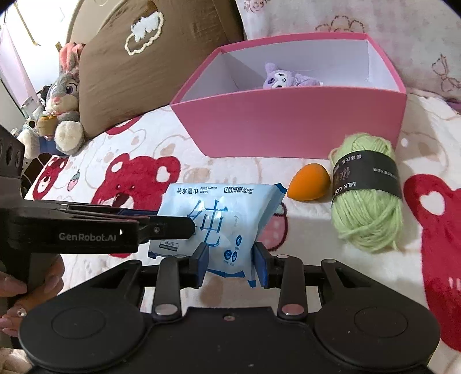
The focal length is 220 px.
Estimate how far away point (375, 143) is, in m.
0.168
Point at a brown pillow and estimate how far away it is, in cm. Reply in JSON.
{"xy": [143, 51], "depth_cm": 38.7}
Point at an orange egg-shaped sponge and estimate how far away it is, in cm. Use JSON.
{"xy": [310, 181], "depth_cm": 22.0}
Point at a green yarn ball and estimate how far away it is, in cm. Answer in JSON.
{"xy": [366, 218], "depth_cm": 15.2}
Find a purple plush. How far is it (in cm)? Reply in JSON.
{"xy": [282, 76], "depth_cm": 32.1}
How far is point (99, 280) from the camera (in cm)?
7.0
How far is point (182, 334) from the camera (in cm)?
4.8
